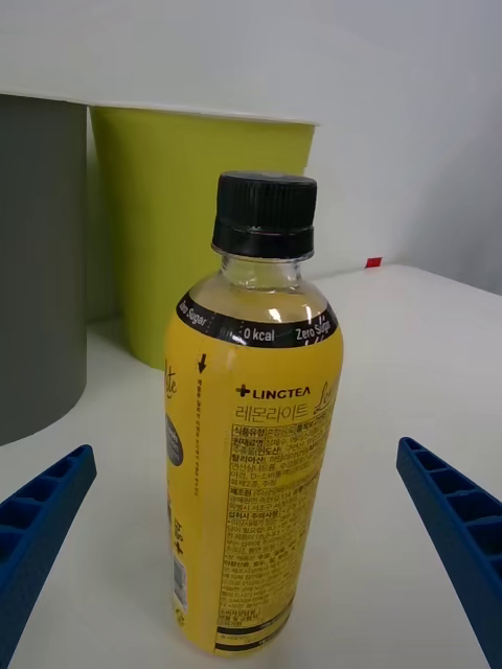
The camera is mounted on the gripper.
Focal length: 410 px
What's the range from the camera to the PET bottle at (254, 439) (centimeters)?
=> 12.7cm.
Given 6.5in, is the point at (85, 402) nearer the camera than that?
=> No.
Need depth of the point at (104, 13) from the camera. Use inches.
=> 15.0in.
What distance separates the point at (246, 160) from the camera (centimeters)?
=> 30.4cm.
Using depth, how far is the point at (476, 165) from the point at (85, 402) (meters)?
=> 0.885m.
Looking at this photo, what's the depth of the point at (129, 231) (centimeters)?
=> 34.7cm.
